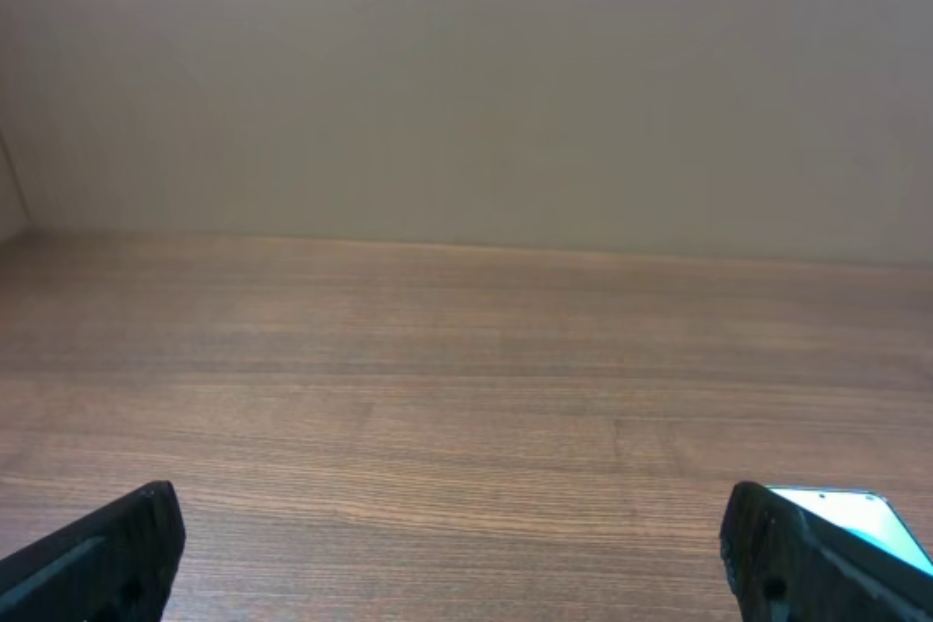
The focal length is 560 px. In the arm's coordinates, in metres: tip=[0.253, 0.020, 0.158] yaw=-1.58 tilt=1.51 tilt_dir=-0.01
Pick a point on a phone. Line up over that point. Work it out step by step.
Phone: pixel (859, 510)
Going straight down, the gripper lands: below the picture
Gap right in the picture ≈ 0.225 m
Gap up in the picture ≈ 0.144 m
Picture right, in the arm's axes = (cos(yaw), sin(yaw)) = (cos(-1.58), sin(-1.58)) = (-0.009, -1.000)
Picture up, in the arm's axes = (-sin(yaw), cos(yaw)) = (1.000, -0.009)
Move = gap right * picture right + gap up * picture up = 0.225 * (-0.009, -1.000) + 0.144 * (1.000, -0.009) = (0.142, -0.226) m
Goal = tip + move = (0.253, 0.020) + (0.142, -0.226) = (0.395, -0.206) m
Distance to move = sqrt(0.142^2 + (-0.226)^2) = 0.267 m
Lined up before moving (within 0.02 m)? 0.267 >= 0.02, so no
